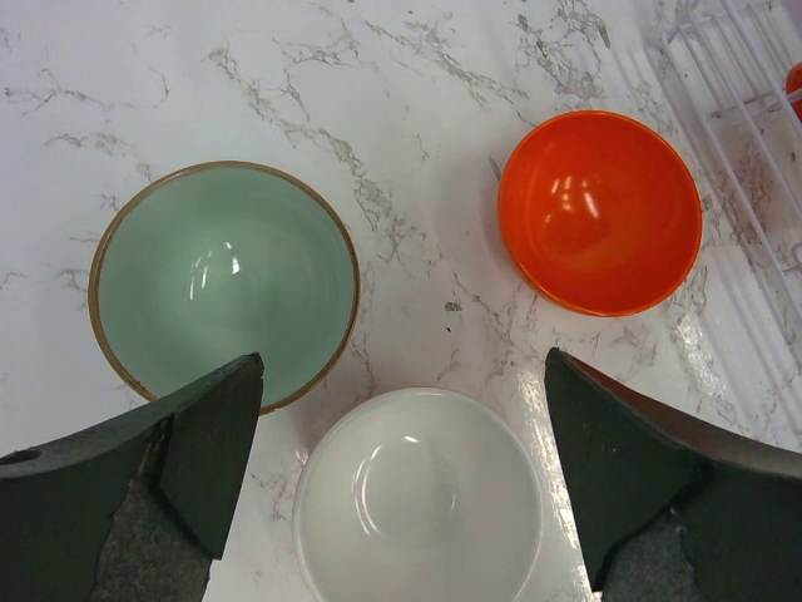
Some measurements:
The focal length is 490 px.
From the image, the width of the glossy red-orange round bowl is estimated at 11.2 centimetres.
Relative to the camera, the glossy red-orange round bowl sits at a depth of 29.0 centimetres.
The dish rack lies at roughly 34.8 centimetres from the camera.
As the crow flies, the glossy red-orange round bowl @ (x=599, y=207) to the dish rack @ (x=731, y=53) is 18.0 centimetres.
